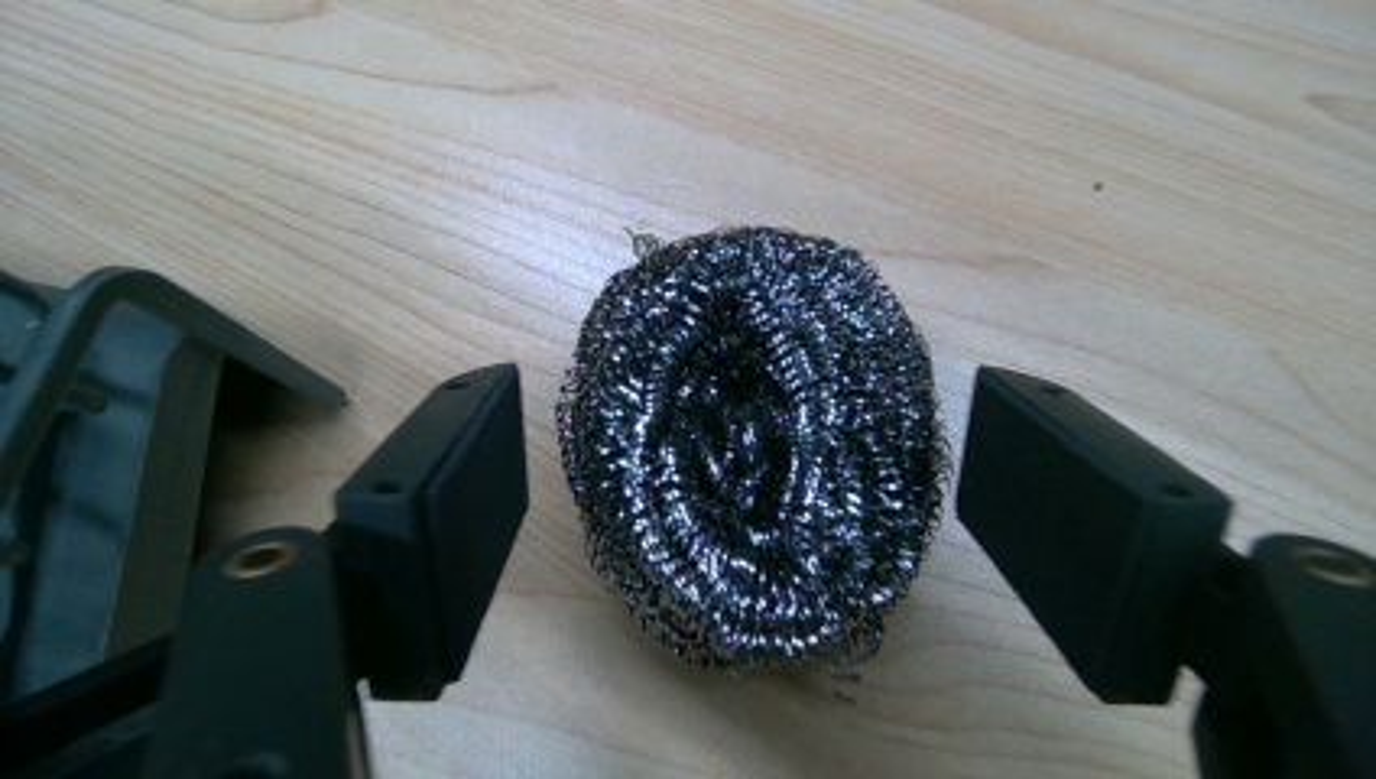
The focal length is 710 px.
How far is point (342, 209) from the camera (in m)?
0.155
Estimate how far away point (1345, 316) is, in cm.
13.7
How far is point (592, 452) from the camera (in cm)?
10.0
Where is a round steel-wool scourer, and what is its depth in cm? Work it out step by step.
Position in the image: (754, 439)
Endpoints: (744, 228), (761, 662)
Apparent size = √((761 - 744)² + (662 - 228)²) = 434 px
Actual size ≈ 6.2 cm
Depth = focal length × actual size / apparent size = 710 × 6.2 / 434 = 10.1 cm
